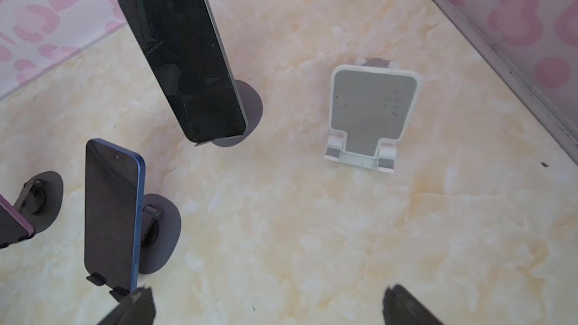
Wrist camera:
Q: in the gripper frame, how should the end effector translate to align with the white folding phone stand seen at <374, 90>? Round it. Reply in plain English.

9 cm to the right and 3 cm up, then it's aligned.

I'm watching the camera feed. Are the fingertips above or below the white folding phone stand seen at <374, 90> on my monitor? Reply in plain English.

In the camera image, the fingertips are below the white folding phone stand seen at <374, 90>.

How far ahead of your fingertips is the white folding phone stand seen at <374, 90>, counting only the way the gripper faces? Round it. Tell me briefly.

Still 14 cm.

